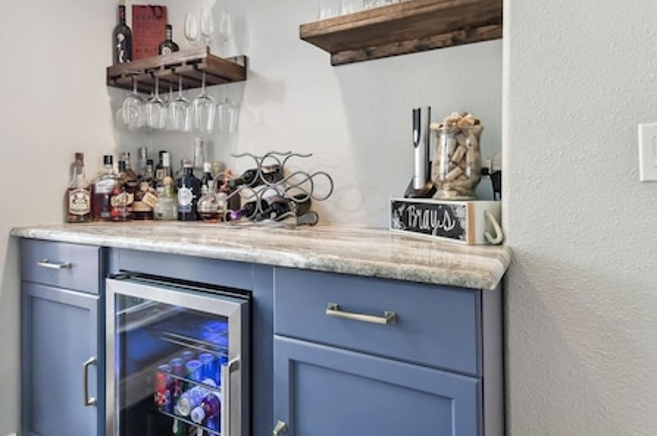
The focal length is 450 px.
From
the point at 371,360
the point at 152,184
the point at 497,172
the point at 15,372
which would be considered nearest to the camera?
the point at 371,360

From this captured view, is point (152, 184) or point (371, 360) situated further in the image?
point (152, 184)

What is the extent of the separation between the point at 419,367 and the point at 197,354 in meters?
0.78

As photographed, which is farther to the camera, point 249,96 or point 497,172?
point 249,96

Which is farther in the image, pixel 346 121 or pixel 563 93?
pixel 346 121

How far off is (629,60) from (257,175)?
1.20 m

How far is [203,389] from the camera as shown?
1.39 metres

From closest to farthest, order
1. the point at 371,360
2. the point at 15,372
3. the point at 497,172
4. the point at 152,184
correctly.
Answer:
the point at 371,360 < the point at 497,172 < the point at 15,372 < the point at 152,184

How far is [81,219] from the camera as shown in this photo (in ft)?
5.99

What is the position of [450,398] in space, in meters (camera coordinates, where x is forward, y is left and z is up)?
(0.91, -0.23, -0.34)

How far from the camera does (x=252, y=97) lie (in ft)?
6.28

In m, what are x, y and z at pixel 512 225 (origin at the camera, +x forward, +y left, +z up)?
(1.09, -0.43, -0.01)

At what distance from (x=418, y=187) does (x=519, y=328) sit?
20.0 inches

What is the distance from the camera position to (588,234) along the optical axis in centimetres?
101

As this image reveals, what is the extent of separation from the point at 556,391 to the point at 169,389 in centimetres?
109

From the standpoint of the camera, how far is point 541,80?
3.41ft

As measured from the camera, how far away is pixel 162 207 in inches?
76.2

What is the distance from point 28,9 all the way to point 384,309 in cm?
182

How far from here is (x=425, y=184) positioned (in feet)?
4.61

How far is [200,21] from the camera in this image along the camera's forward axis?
181 centimetres

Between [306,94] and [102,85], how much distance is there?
976 millimetres

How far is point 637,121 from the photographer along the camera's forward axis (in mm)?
964

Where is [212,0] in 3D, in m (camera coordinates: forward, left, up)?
(1.99, 0.54, 1.02)
